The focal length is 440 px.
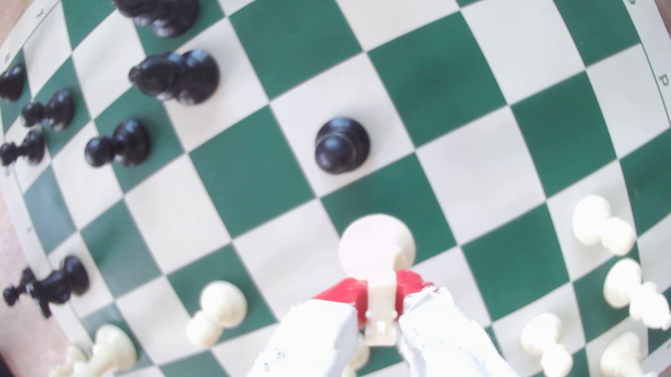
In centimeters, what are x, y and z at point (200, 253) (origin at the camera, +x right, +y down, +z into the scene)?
(-5.8, 2.1, 15.6)

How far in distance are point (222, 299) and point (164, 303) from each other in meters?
0.03

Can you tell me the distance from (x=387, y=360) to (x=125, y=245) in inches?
4.64

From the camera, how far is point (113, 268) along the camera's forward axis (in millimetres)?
161

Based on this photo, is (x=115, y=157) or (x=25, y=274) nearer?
(x=115, y=157)

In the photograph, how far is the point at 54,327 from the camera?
175mm

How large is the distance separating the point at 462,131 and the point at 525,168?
26 mm

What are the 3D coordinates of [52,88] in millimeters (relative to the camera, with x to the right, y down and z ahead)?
(-141, -51, 147)

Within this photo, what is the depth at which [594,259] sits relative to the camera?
0.14m

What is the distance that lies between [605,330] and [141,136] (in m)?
0.21

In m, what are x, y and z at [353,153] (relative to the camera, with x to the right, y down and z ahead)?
(0.000, -0.012, 0.119)

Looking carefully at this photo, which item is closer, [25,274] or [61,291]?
[61,291]

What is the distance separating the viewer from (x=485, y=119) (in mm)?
138

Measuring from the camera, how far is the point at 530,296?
15.0 cm

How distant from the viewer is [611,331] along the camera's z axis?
5.96 inches

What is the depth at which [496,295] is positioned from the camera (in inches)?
5.92

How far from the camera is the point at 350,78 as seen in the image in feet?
0.46

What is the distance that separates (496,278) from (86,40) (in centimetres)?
19.8

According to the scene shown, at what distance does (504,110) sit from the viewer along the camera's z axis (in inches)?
5.39

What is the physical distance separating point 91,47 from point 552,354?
0.22 meters
